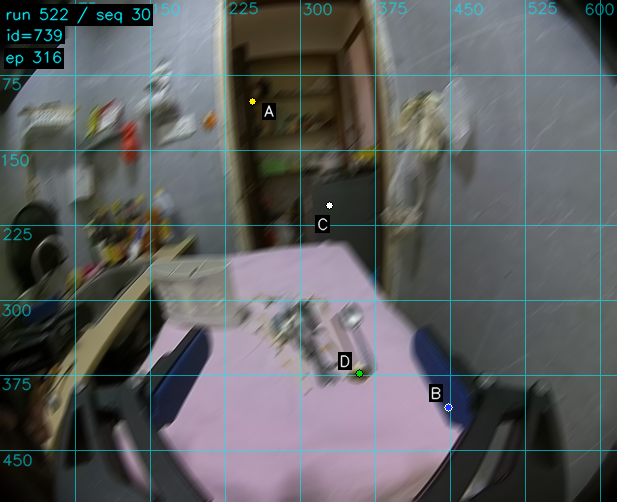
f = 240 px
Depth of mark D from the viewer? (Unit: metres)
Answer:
0.307 m.
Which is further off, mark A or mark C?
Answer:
Mark A.
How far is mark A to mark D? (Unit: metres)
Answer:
2.274 m.
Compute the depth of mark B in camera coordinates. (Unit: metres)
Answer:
0.065 m.
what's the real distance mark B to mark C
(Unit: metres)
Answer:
1.373 m.
